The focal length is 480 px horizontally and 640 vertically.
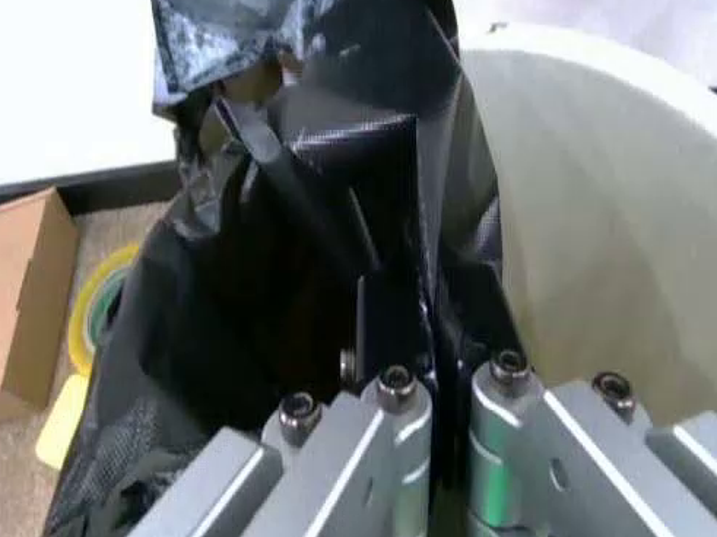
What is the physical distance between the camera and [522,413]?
8.5 centimetres

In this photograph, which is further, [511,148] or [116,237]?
[116,237]

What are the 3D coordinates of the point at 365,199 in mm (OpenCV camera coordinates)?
(2, -14, 128)

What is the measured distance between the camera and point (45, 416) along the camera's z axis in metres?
0.512

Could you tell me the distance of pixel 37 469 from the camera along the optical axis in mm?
489

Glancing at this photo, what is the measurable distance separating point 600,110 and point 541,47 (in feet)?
0.105

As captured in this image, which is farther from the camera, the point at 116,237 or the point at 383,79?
the point at 116,237

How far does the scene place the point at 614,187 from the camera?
0.677 ft

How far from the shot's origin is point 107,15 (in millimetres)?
421

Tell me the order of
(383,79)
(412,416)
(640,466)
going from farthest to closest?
1. (383,79)
2. (412,416)
3. (640,466)

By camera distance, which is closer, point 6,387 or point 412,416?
point 412,416

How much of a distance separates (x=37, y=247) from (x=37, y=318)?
2.48 inches

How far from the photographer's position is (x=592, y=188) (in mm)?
215

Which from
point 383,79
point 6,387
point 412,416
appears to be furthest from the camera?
point 6,387

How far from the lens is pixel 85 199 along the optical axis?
60.7cm

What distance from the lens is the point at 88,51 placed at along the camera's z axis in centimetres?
45.1

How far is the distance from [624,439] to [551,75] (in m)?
0.162

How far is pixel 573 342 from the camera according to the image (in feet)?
0.865

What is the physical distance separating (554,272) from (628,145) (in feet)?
0.238

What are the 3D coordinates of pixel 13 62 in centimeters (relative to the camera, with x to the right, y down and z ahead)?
(-34.2, -15.4, 47.1)

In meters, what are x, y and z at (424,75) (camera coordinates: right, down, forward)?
(0.018, -0.039, 0.127)

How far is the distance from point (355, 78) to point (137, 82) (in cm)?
41.9

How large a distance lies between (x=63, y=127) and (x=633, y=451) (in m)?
0.604
